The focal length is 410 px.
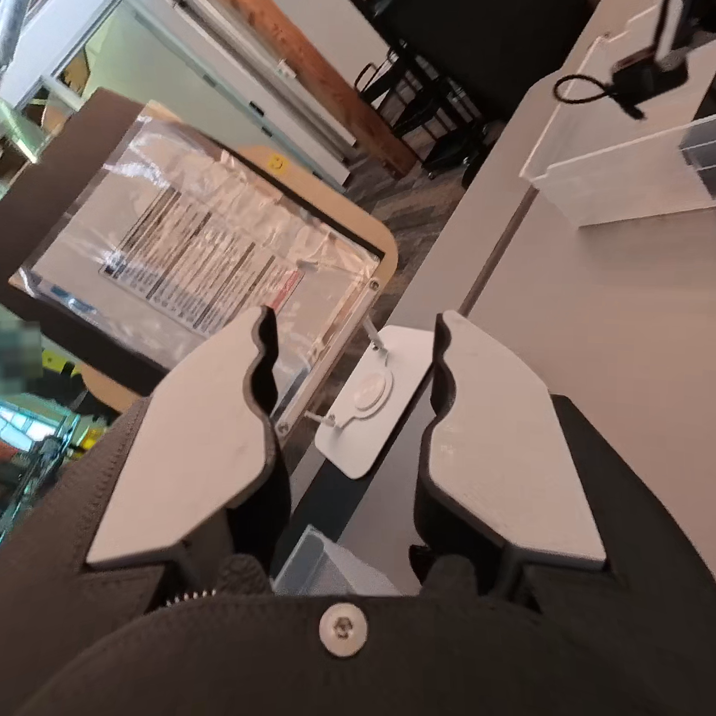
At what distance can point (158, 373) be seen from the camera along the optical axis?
447mm

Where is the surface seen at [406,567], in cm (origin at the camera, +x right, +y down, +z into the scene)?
(4.6, 20.3, 41.6)

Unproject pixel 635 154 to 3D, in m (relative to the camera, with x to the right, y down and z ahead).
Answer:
(0.239, -0.177, 0.352)

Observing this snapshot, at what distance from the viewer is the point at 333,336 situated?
1.566 feet

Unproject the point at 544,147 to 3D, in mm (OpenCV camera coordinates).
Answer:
(210, -241, 461)

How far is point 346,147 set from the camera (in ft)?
15.467

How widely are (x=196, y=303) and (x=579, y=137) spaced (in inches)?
19.16

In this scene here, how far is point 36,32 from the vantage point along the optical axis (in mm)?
2956

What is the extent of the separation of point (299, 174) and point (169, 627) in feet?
1.651

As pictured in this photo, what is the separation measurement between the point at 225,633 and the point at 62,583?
2.7 centimetres

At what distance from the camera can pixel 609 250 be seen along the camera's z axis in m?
0.433

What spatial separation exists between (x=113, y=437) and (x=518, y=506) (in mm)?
76

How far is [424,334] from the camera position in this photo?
0.592 m

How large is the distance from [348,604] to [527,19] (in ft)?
4.104

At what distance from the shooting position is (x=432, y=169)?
2627mm

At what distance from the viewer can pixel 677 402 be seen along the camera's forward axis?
12.33 inches

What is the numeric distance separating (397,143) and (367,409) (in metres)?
2.992

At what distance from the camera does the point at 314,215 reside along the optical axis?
0.485 m
